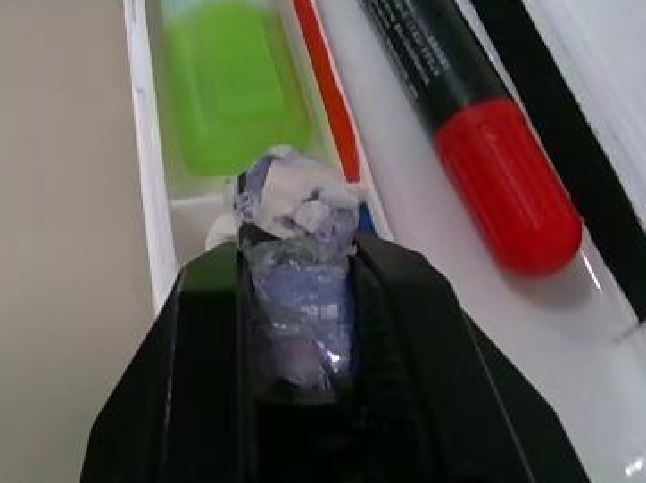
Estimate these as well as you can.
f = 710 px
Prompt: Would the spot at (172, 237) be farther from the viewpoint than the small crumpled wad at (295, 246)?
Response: Yes.

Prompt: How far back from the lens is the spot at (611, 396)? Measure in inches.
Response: 5.4 in.

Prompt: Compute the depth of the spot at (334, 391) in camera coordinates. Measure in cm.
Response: 8.1 cm.

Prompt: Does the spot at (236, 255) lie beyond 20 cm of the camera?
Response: No.

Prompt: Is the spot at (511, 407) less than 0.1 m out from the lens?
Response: Yes.

